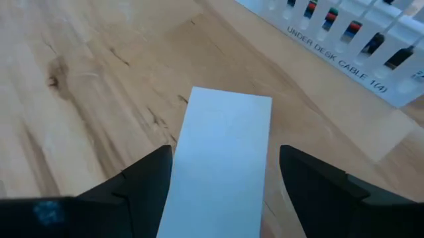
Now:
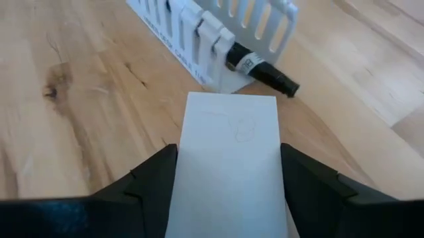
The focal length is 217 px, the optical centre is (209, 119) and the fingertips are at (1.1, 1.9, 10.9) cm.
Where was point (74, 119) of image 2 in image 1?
[75, 101]
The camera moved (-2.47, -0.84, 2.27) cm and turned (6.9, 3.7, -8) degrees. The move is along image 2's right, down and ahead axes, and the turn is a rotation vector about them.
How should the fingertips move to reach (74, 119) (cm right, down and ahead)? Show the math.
Match in image 1: (75, 101)
Lens distortion: small
Without the rotation = (75, 101) rotated by (-6.9, -3.7, 8) degrees = (58, 107)
Shift in x = 58 - 74 = -16 px
Pixels from centre = 58 - 209 = -151 px
Depth = (focal length × move right - pixels from centre × move ahead) / shift = (217 × (-2.47) - (-151) × 2.27) / (-16) = (-535.99 - (-342.77)) / (-16) = -193.22 / (-16) = 12.1 cm
Right of the camera = (x - centre x) × depth / focal length = (74 - 209) × 12.1 / 217 = -7.5 cm
Down from the camera = (y - centre y) × depth / focal length = (119 - 119) × 12.1 / 217 = 0.0 cm
From the fingertips = (right, down, depth) - fingertips = (-7.5, 0.0, 12.1) - (1.1, 1.9, 10.9) = (-8.6, -1.9, 1.2) cm
If I closed now, would that point be between the fingertips? no
